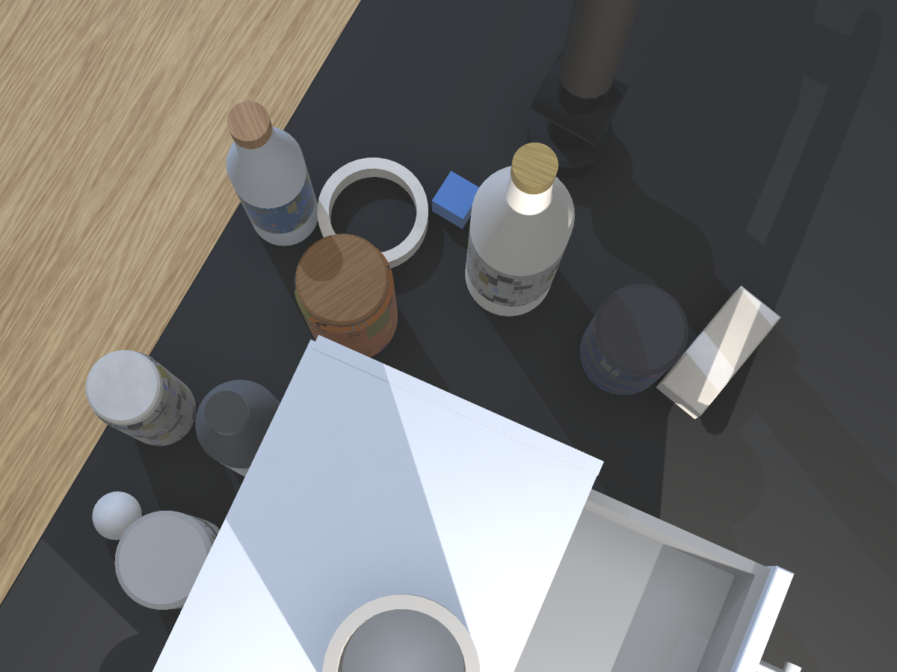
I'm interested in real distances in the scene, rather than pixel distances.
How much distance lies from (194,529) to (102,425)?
97.4 centimetres

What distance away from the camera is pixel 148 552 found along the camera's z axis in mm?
980

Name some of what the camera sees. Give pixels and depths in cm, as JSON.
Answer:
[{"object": "can", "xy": [633, 339], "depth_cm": 101.5}, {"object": "jar", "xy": [347, 293], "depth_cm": 97.7}]

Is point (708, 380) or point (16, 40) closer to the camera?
point (708, 380)

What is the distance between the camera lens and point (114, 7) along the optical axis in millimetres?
2028

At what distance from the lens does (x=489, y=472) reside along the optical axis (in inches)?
32.87

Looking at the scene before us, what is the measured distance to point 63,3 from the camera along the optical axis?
202.8 centimetres

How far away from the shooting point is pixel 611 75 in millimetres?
964

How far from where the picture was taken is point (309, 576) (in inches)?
32.33

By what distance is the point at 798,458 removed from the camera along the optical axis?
1.109m

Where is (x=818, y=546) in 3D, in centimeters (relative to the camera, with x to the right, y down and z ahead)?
(31.1, 17.7, 109.6)

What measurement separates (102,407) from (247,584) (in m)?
0.220

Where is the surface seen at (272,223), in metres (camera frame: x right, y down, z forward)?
(-0.145, -0.092, 1.069)

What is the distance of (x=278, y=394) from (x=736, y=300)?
1.307 ft

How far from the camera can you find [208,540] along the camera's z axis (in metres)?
0.985

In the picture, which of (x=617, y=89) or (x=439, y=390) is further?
(x=617, y=89)

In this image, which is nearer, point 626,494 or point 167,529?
point 167,529

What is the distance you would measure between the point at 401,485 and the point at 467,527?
5.0cm
